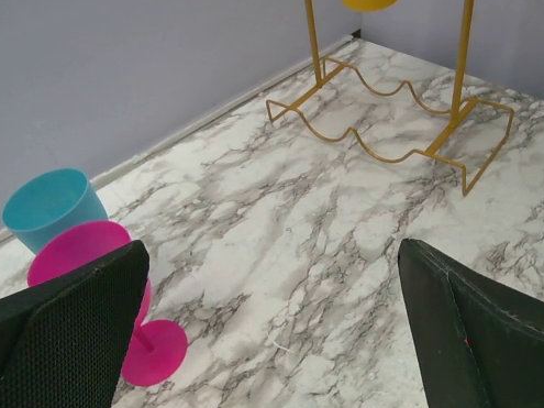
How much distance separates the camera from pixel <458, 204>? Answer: 54.1 cm
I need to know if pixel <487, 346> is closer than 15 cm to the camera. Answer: Yes
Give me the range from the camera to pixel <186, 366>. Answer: 45.3 cm
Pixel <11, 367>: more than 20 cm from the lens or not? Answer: No
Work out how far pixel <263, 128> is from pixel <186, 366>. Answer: 41.0 cm
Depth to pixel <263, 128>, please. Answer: 72.7 cm
